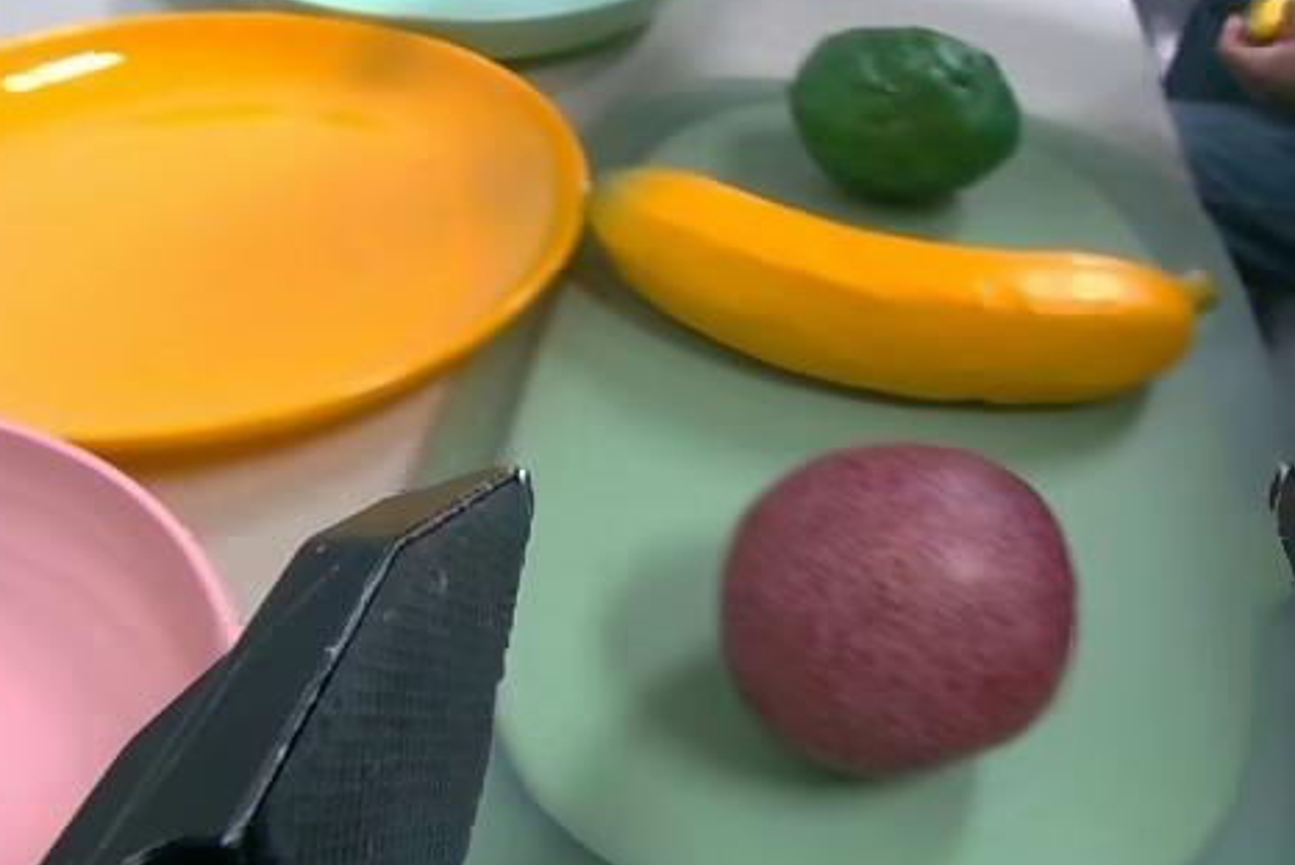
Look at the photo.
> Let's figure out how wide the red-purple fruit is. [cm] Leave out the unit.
5.7
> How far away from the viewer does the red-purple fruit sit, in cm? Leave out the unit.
17.0
